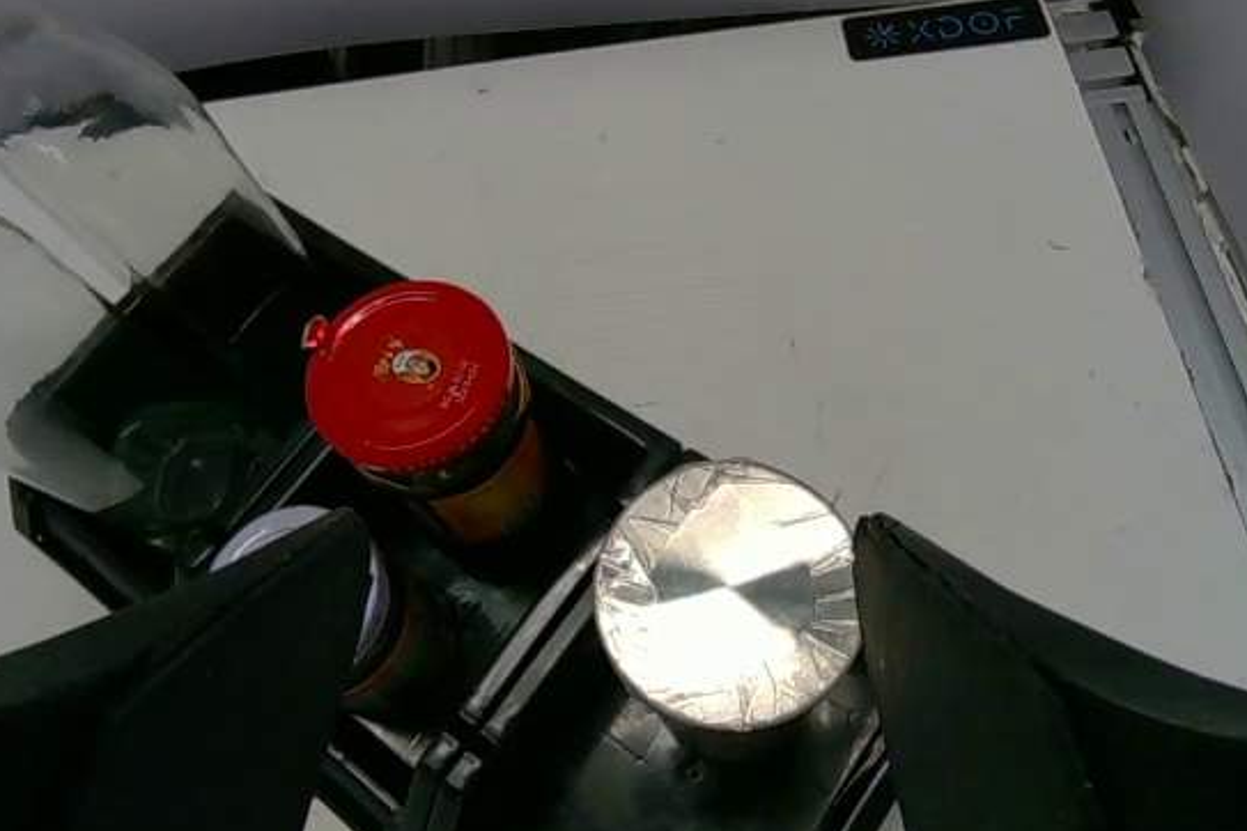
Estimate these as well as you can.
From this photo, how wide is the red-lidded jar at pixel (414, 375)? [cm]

6.0

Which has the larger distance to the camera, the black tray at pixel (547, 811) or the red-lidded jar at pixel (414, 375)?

black tray

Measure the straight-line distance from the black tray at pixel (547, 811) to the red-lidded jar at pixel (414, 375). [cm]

18.3

